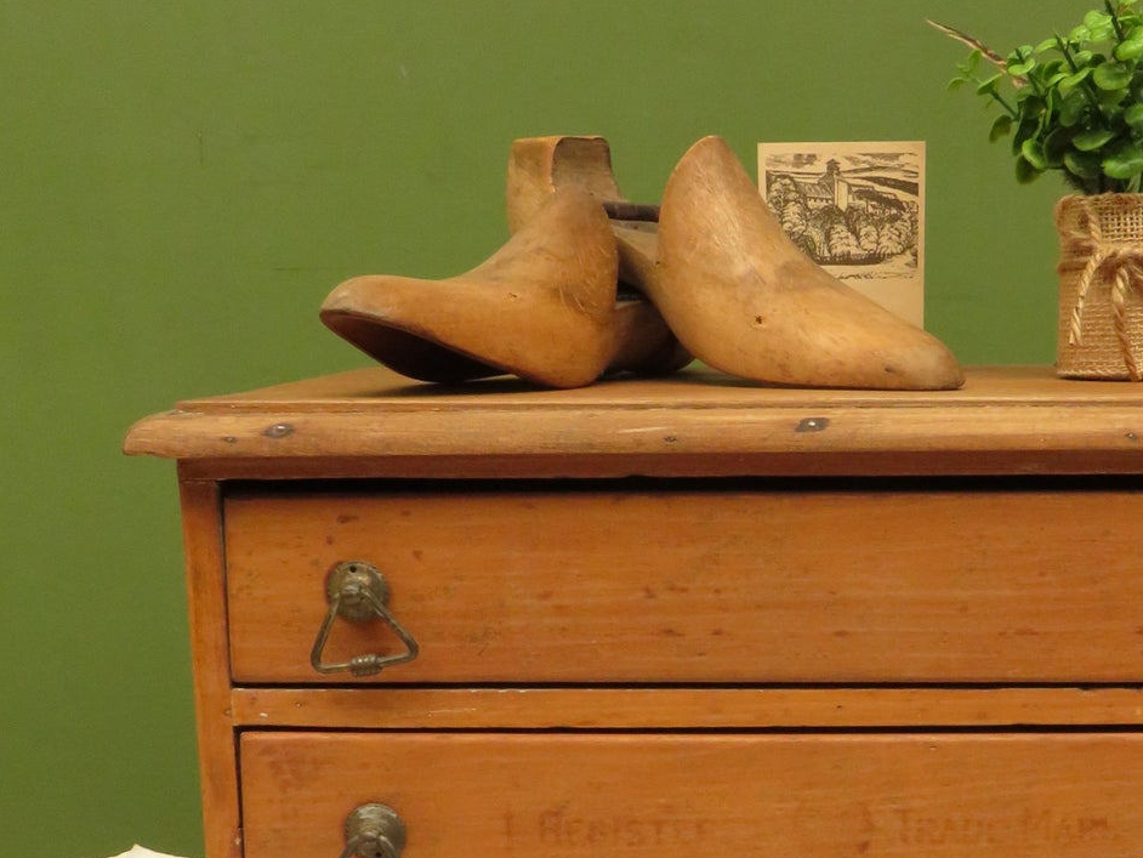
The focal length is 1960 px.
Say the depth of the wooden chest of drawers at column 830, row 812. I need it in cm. Looks like 66.2cm.
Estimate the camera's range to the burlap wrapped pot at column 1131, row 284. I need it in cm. Somewhere near 72.2cm.
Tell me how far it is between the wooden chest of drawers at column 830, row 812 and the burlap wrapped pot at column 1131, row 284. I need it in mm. Somewhere around 228mm.
